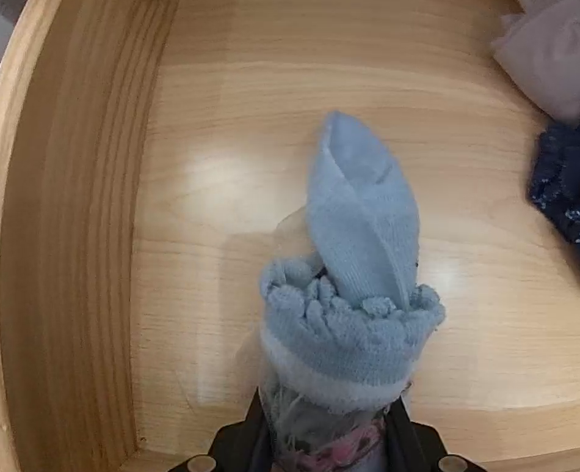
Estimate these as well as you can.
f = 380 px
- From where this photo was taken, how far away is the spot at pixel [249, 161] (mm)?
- About 119mm
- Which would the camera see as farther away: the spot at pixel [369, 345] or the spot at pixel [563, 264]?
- The spot at pixel [563, 264]
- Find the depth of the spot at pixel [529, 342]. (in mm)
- About 109mm
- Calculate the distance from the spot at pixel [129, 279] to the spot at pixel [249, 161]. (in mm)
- About 55mm
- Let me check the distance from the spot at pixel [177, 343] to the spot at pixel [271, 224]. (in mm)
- About 49mm
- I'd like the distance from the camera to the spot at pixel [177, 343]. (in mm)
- About 115mm
